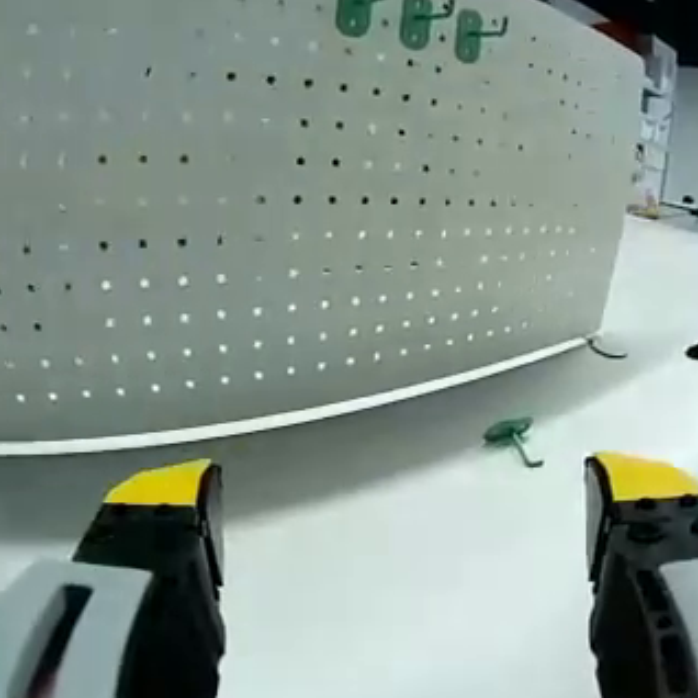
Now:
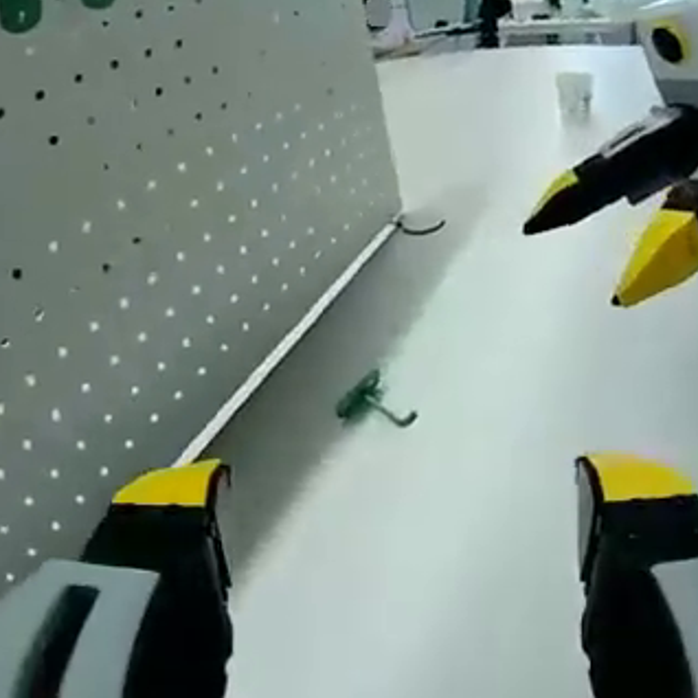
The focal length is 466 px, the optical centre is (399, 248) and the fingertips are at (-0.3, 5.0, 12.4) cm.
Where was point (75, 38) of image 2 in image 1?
[441, 73]
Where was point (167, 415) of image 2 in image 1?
[333, 371]
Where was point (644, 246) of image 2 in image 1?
out of view
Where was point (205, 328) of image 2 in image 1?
[399, 327]
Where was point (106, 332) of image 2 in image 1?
[331, 281]
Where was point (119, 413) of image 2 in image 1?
[301, 343]
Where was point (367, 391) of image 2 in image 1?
[516, 431]
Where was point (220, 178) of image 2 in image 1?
[470, 226]
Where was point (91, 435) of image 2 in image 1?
[268, 343]
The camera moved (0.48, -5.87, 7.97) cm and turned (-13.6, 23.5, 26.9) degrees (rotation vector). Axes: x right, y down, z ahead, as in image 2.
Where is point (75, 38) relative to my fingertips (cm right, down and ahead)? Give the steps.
Same point in image 1: (441, 73)
Lens distortion: too large to triangulate
Depth ≈ 18.8 cm
Right of the camera ≈ -17.6 cm
Down from the camera ≈ -11.4 cm
From the fingertips = (right, down, depth) - fingertips = (-17.6, -11.4, 18.8) - (-0.3, 5.0, 12.4) = (-17.3, -16.4, 6.4) cm
Would closing now pinch that exact spot? no
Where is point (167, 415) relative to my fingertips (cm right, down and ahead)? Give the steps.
Same point in image 1: (333, 371)
Lens distortion: too large to triangulate
Depth ≈ 26.8 cm
Right of the camera ≈ -15.4 cm
Down from the camera ≈ 11.2 cm
From the fingertips = (right, down, depth) - fingertips = (-15.4, 11.2, 26.8) - (-0.3, 5.0, 12.4) = (-15.1, 6.2, 14.4) cm
Would closing now pinch that exact spot? no
